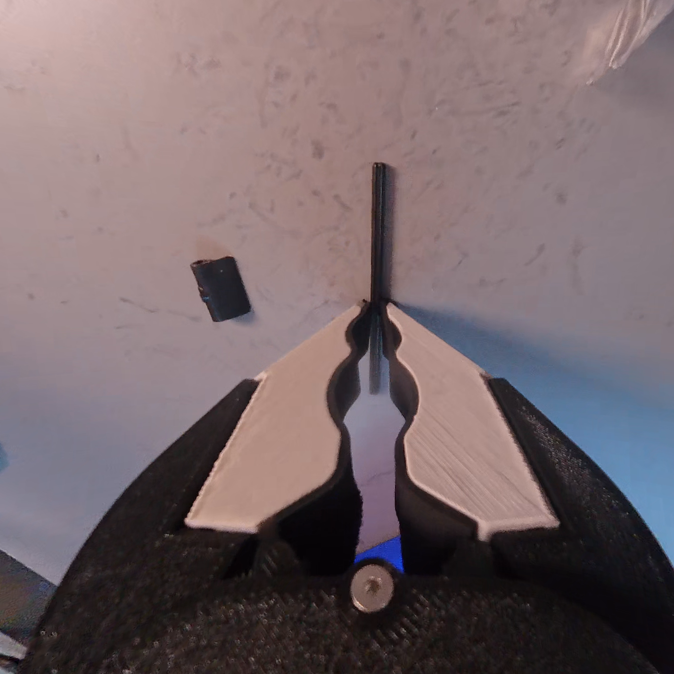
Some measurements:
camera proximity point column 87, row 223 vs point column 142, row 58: point column 142, row 58
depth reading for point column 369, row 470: 20.1 cm
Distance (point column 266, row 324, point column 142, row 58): 9.2 cm
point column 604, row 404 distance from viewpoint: 15.8 cm
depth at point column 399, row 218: 13.5 cm
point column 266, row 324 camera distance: 16.6 cm
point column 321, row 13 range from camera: 11.1 cm
